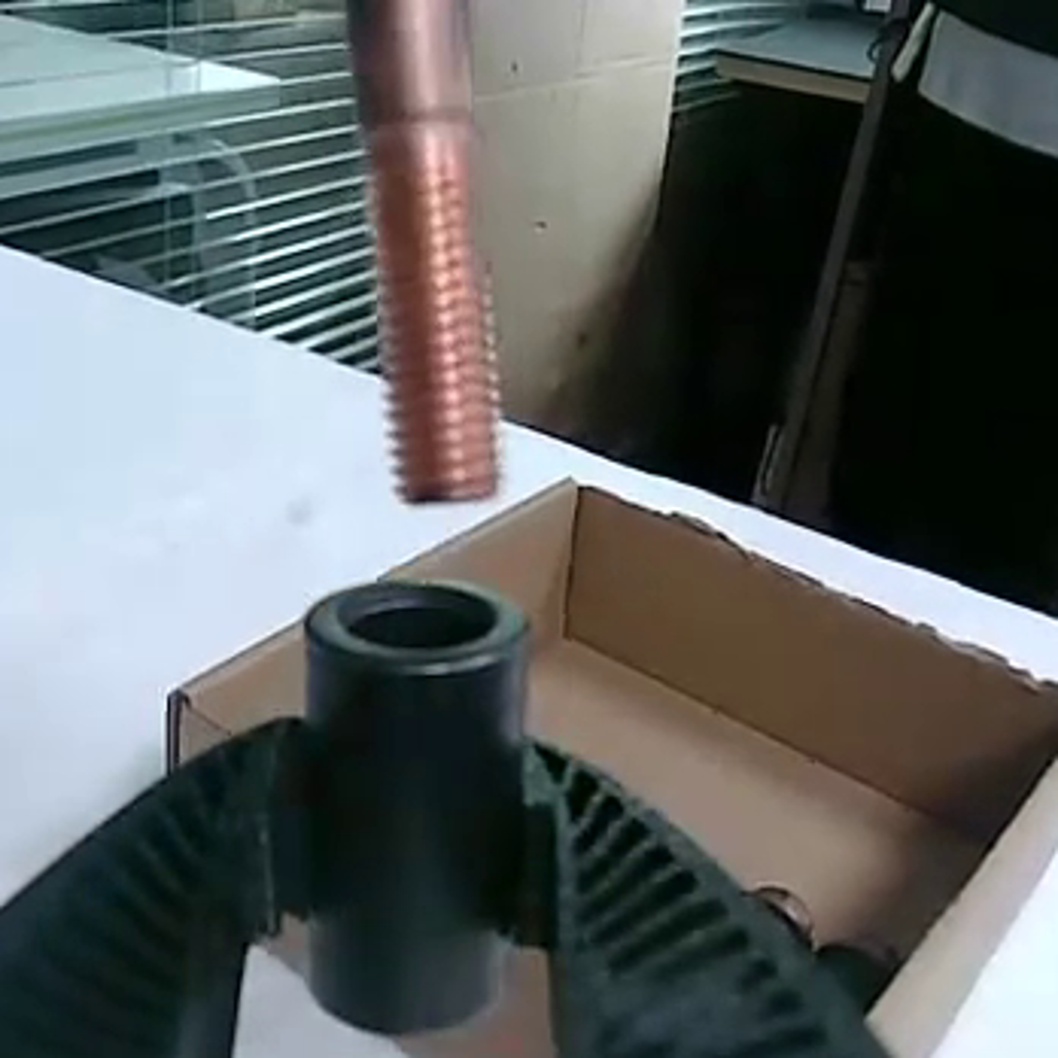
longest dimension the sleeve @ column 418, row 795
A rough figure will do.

I'd say 4 centimetres.

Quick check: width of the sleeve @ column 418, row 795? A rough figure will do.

I'd put it at 2 centimetres.

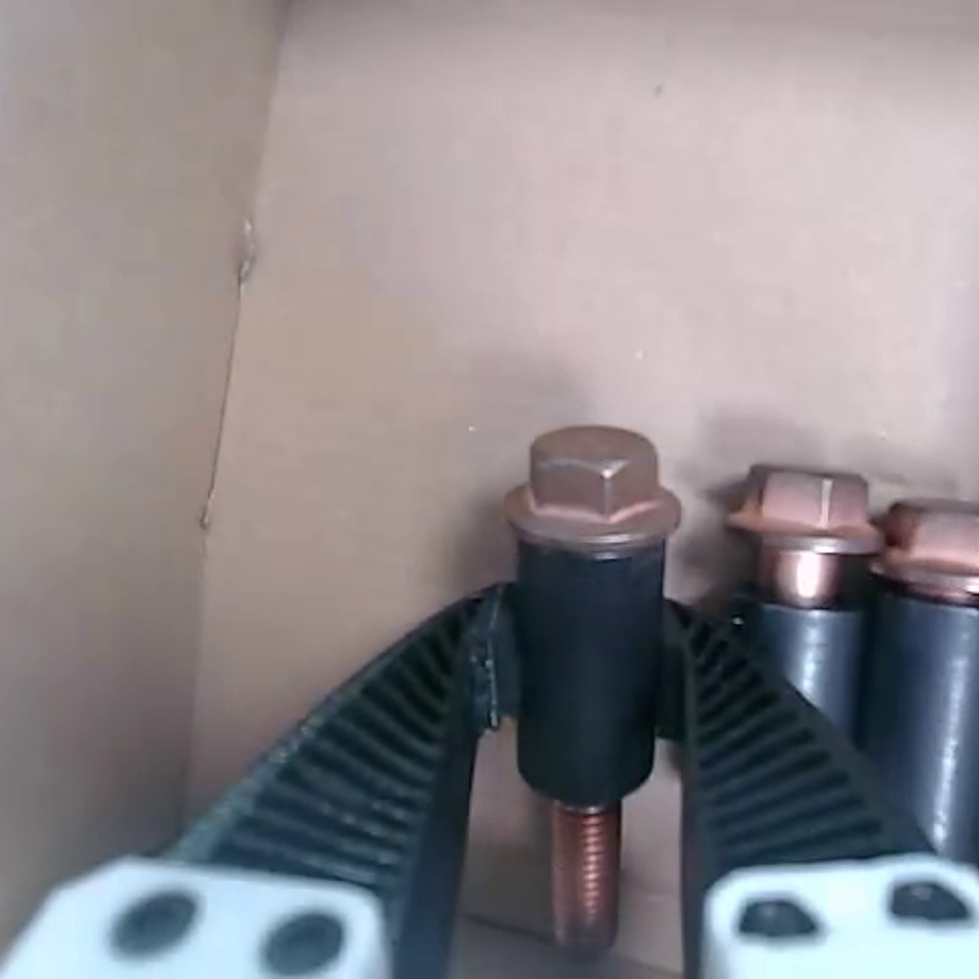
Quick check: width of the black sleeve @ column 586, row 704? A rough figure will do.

I'd put it at 2 centimetres.

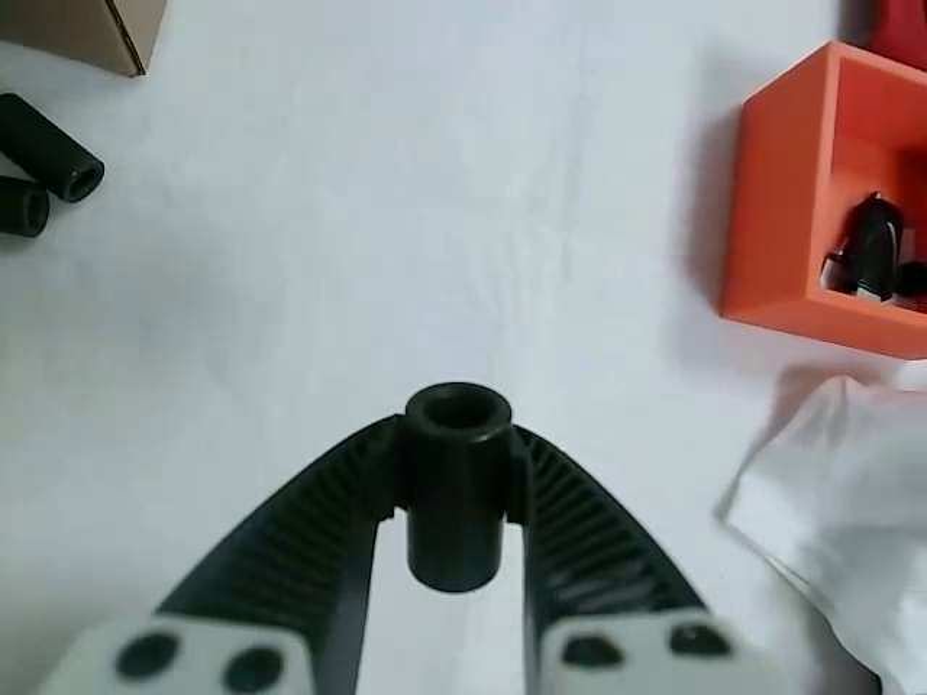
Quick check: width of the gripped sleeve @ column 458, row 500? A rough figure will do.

I'd put it at 2 centimetres.

